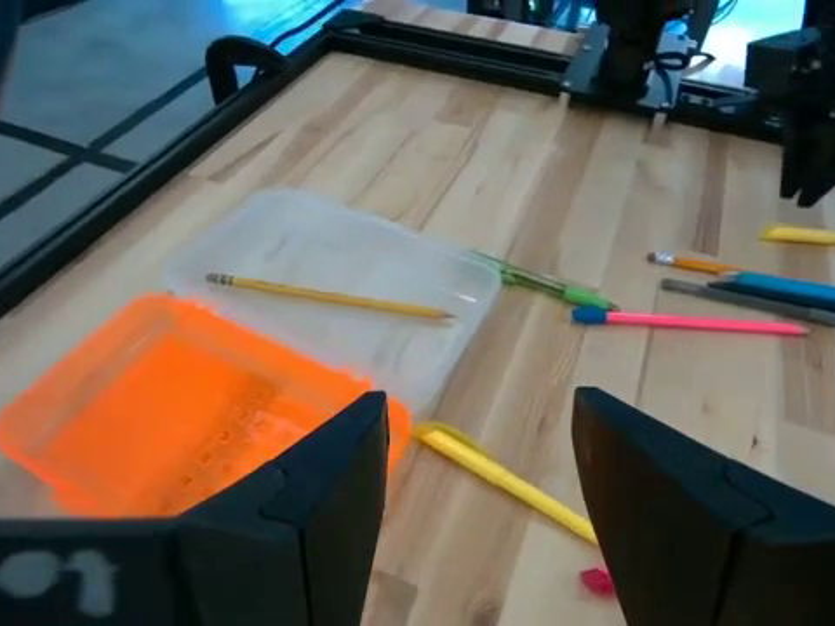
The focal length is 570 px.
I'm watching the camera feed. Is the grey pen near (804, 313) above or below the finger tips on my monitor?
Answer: above
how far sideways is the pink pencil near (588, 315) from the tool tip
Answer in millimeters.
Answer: 103mm right
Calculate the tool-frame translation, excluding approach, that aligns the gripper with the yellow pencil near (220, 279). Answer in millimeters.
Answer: 177mm left; 64mm down
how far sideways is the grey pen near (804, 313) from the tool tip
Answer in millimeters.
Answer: 275mm right
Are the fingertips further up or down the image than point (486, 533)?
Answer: up
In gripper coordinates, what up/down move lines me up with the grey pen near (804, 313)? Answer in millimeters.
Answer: 89mm down
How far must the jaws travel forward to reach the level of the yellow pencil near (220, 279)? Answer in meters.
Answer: 0.320m
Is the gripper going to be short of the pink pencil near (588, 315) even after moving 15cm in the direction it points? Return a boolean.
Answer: true
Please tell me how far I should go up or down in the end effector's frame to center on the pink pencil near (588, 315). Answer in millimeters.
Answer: 86mm down
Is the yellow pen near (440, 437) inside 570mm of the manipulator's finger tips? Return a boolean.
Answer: true
